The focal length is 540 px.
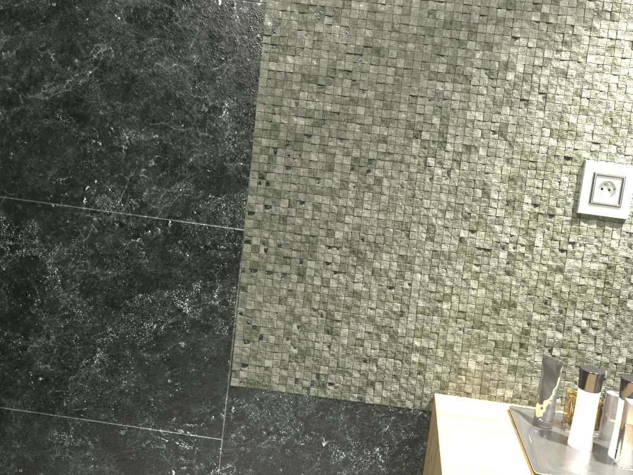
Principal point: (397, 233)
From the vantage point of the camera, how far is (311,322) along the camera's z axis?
136 cm

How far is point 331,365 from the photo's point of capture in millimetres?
1369

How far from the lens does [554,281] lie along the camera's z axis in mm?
1332

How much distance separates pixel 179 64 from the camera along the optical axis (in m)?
1.32

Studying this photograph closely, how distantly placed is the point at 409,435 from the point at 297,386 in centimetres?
31

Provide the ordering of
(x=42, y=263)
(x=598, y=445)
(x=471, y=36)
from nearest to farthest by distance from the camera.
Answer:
1. (x=598, y=445)
2. (x=471, y=36)
3. (x=42, y=263)

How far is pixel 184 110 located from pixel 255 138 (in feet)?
0.62

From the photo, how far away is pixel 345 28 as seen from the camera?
1300 mm

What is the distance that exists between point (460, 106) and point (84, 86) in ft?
3.04

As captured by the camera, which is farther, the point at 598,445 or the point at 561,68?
the point at 561,68

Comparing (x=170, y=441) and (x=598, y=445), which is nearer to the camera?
(x=598, y=445)

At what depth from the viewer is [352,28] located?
130 cm

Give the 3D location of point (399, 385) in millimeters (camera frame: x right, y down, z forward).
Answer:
(3, 384, 1369)

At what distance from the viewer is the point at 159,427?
1.40m

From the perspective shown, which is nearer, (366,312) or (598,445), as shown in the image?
(598,445)

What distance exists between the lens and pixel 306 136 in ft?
4.35

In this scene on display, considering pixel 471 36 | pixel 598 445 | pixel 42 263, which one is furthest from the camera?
pixel 42 263

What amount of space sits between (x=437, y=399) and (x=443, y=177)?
545 millimetres

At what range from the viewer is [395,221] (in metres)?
1.33

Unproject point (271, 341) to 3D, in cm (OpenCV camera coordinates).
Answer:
(-32, 27, 137)

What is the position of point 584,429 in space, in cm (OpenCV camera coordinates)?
(40, 42, 114)

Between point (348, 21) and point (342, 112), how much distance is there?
22 centimetres

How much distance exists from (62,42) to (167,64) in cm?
26
